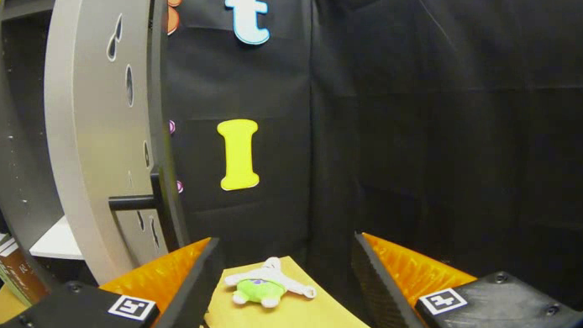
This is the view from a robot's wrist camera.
* **the spot at pixel column 422, row 304 distance from lens (centimeters):** 7.7
* **the spot at pixel column 442, row 222 depth estimate (centimeters):** 74.2
* **3D dist the spot at pixel column 215, row 157 to the spot at pixel column 309, row 97 (centimeters):** 55.1
* **the spot at pixel column 357, row 202 depth value (centimeters):** 119.2
* **deeper of the spot at pixel column 412, row 101 and the spot at pixel column 265, row 182:** spot at pixel column 265, row 182
